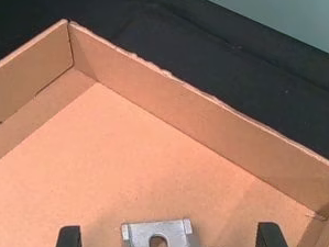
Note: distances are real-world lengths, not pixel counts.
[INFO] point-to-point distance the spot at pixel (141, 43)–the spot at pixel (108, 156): 4.2 in
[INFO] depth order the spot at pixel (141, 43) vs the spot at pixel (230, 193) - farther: the spot at pixel (141, 43)
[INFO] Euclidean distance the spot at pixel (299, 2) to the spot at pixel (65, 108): 18.2 in
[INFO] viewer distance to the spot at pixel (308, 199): 9.6 in
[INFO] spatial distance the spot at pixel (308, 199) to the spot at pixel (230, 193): 1.6 in
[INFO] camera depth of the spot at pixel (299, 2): 24.6 in
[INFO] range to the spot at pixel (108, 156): 10.2 in
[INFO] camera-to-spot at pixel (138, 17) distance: 13.6 in
